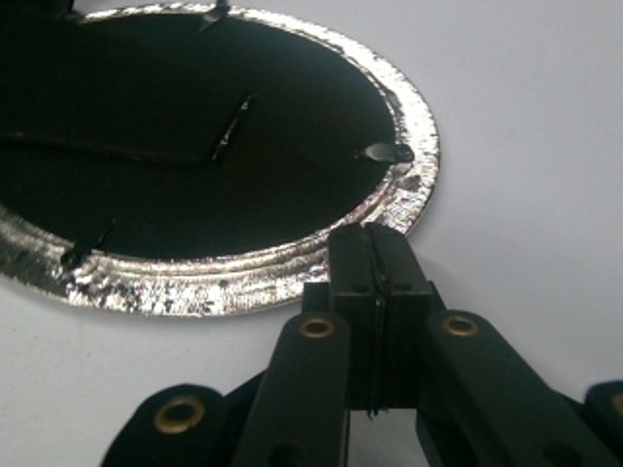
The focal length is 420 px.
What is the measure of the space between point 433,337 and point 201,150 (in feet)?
0.272

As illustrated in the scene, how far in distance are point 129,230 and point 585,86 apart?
153 mm

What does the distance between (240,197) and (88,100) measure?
0.069 meters

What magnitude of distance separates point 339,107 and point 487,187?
0.167ft

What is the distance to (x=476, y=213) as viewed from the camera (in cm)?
12.2

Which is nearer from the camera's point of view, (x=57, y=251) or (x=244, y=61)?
(x=57, y=251)

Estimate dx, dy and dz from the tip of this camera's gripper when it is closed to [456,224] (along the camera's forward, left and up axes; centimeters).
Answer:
(0.8, -2.9, 0.9)

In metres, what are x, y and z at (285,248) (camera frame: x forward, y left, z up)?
(0.099, 0.006, -0.003)

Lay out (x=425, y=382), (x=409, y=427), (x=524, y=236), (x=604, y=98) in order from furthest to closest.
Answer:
(x=604, y=98), (x=524, y=236), (x=409, y=427), (x=425, y=382)

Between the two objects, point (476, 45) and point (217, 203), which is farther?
point (476, 45)

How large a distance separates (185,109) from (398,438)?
109mm

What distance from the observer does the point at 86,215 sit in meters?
0.110

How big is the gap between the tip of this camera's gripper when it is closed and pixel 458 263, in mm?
28

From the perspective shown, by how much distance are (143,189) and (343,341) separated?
0.076 meters

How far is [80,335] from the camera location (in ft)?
0.374

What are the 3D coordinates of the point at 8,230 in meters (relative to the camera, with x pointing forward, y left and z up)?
(0.111, 0.078, 0.001)

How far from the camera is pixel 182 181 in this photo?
0.114m

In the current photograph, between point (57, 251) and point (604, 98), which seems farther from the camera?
point (604, 98)

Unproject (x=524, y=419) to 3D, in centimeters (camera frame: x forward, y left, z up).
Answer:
(4.8, -2.4, -2.1)

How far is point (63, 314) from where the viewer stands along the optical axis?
4.27 inches

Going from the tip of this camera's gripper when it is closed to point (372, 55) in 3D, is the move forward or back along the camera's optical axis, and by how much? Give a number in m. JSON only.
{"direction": "forward", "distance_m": 0.034}

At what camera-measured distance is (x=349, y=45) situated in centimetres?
15.0

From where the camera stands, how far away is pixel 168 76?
0.472 ft

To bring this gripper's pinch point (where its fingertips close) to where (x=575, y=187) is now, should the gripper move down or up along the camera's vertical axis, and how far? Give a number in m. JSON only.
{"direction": "up", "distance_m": 0.020}

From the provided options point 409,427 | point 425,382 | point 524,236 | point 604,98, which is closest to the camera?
point 425,382

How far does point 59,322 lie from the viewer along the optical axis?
115 millimetres

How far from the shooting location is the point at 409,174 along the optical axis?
11.1 centimetres
